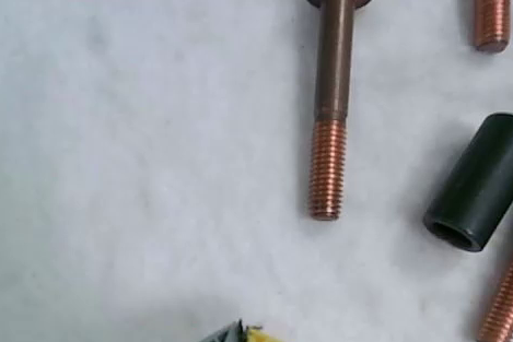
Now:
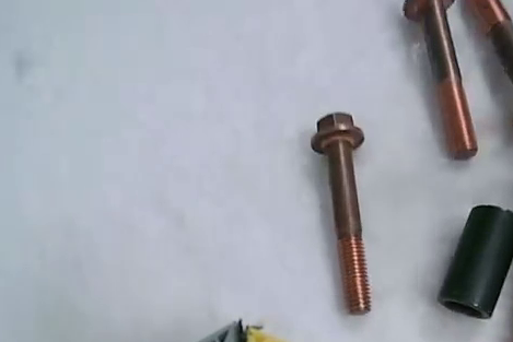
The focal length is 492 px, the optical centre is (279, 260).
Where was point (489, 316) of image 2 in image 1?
[480, 248]
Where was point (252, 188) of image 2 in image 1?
[216, 35]
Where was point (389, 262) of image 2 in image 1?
[372, 165]
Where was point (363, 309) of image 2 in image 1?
[330, 215]
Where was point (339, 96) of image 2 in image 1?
out of view
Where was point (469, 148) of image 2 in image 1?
[500, 39]
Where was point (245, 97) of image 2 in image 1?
out of view
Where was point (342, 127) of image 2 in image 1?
out of view
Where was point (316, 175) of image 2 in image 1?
[303, 35]
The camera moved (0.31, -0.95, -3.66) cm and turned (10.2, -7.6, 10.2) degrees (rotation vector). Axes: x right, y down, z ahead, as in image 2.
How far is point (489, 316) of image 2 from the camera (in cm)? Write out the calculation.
Match in image 1: (480, 248)
Lens distortion: small
With the camera's turn undone = (480, 248) rotated by (-10.2, 7.6, -10.2) degrees = (564, 294)
Shift in x = 564 - 489 = 75 px
Pixels from centre = 564 - 279 = 285 px
Depth = (focal length · move right - pixels from centre · move ahead) / shift = (492 · 0.31 - 285 · (-3.66)) / 75 = (152.52 - (-1043.1)) / 75 = 1195.62 / 75 = 15.9 cm
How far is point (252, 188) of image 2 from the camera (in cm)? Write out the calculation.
Match in image 1: (216, 35)
Lens distortion: small
With the camera's turn undone = (216, 35) rotated by (-10.2, 7.6, -10.2) degrees = (255, 143)
Shift in y = 143 - 188 = -45 px
Pixels from centre = 143 - 260 = -117 px
Depth = (focal length · move down - pixels from centre · move ahead) / shift = (492 · (-0.95) - (-117) · (-3.66)) / (-45) = (-467.4 - 428.22) / (-45) = -895.62 / (-45) = 19.9 cm
